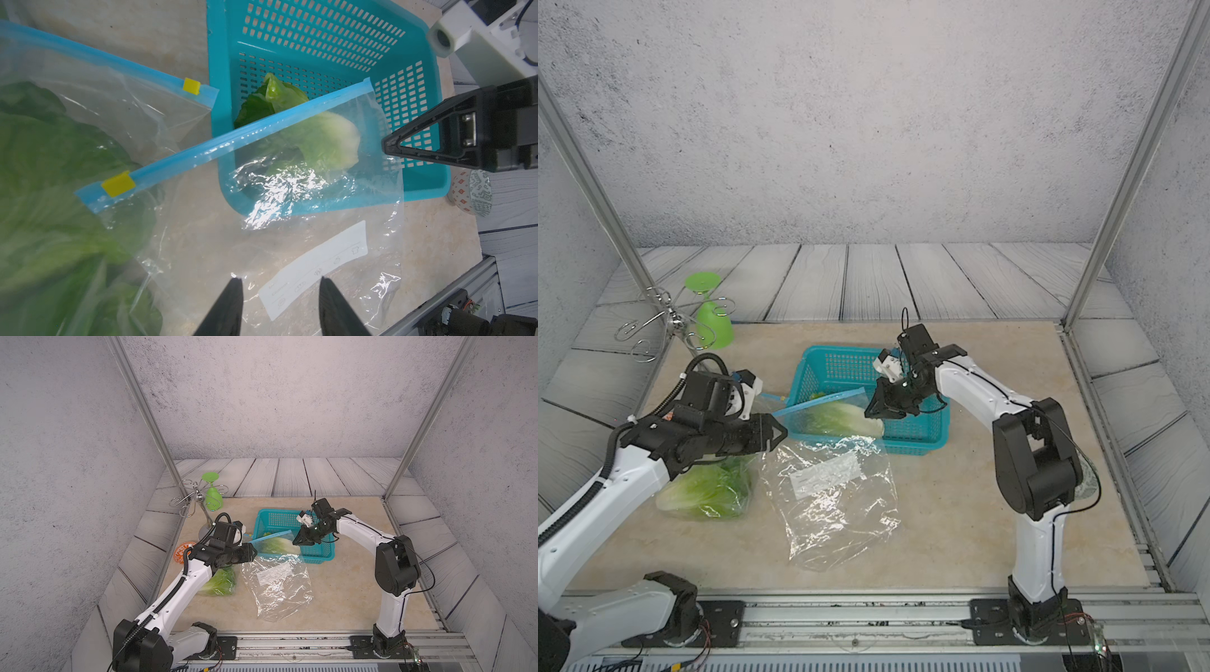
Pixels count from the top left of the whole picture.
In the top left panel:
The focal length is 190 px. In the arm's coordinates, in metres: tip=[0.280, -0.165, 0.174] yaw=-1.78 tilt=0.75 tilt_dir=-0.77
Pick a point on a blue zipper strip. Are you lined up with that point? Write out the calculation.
Blue zipper strip: at (233, 139)
Where the gripper would land if lowered straight down: (219, 238)
Gap right in the picture ~ -0.015 m (as if seen from straight overhead; perspective puts the point's pixel right of the landing spot)
Gap up in the picture ~ 0.082 m
Picture right, in the arm's axes = (cos(yaw), sin(yaw)) = (cos(-1.78), sin(-1.78)) = (-0.208, -0.978)
Picture up, in the arm's axes = (-sin(yaw), cos(yaw)) = (0.978, -0.208)
Move = gap right * picture right + gap up * picture up = -0.015 * (-0.208, -0.978) + 0.082 * (0.978, -0.208) = (0.083, -0.002) m
Goal = tip + move = (0.280, -0.165) + (0.083, -0.002) = (0.363, -0.167) m
Length of the move = sqrt(0.083**2 + (-0.002)**2) = 0.083 m
Lined up (within 0.02 m)? 0.083 >= 0.02, so no
